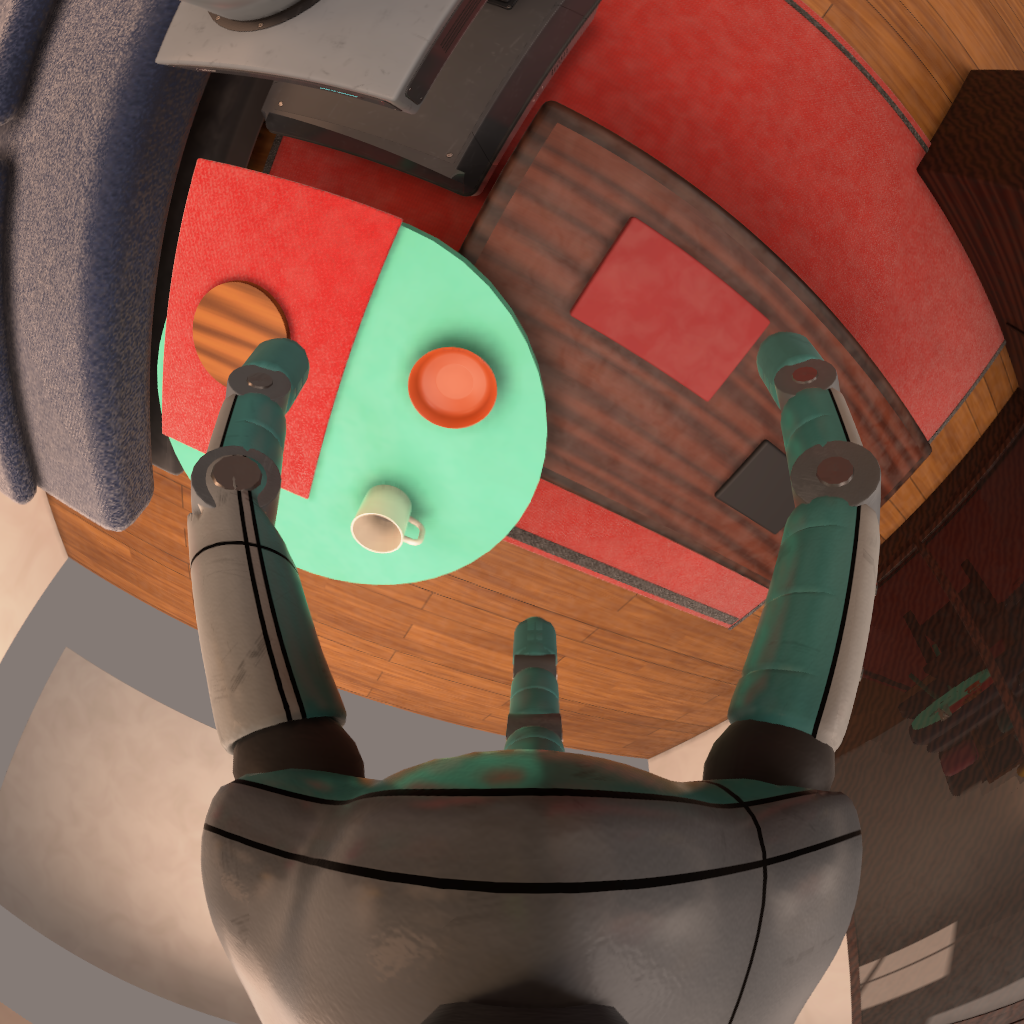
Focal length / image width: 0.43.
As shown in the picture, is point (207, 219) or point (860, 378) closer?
point (207, 219)

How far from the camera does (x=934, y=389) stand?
37.96 inches

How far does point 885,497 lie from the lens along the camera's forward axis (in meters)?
0.807

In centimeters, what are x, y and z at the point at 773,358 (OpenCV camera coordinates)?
(6.7, -3.9, 9.5)

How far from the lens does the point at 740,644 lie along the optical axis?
6.220 ft

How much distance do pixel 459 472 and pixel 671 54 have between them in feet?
3.395

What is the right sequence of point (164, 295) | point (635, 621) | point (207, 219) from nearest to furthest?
1. point (207, 219)
2. point (164, 295)
3. point (635, 621)

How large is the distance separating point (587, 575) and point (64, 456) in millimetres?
1671

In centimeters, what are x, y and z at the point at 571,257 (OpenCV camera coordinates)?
(8.6, -36.9, 56.5)

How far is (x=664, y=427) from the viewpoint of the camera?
742 mm

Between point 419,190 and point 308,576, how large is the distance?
1.456 m

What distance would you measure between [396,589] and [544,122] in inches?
62.24

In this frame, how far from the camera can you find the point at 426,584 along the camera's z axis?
1653 mm

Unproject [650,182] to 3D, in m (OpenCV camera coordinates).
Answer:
(0.195, -0.464, 0.480)

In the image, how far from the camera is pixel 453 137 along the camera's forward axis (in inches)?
21.57

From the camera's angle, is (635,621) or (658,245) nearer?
(658,245)

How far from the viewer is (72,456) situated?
0.663 m

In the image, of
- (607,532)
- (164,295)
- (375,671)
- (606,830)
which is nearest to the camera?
(606,830)

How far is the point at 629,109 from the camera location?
643mm

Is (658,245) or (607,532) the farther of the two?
(607,532)

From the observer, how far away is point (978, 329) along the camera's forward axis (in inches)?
31.06

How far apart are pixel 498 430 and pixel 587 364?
0.588 feet

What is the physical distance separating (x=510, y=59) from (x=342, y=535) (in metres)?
0.950
